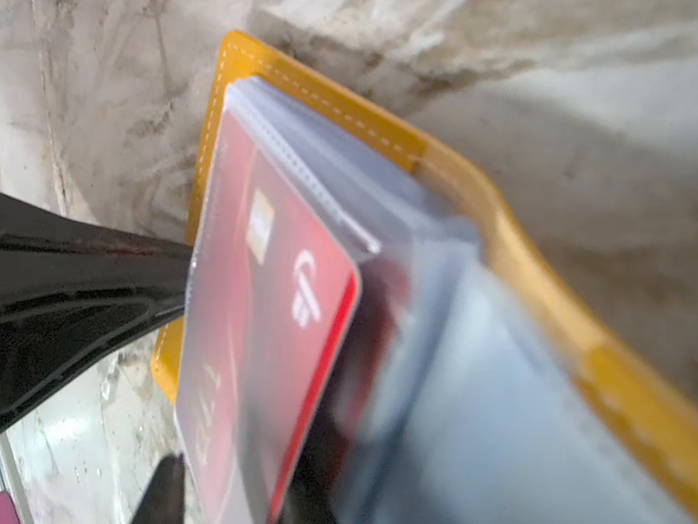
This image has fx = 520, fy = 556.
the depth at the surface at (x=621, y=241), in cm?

Roughly 8.0cm from the viewpoint.

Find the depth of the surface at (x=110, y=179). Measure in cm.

Somewhere near 17.1cm.

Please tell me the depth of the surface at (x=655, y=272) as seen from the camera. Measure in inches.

Its depth is about 3.1in.

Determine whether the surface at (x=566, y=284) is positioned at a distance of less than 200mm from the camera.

yes

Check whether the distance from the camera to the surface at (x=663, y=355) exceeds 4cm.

yes

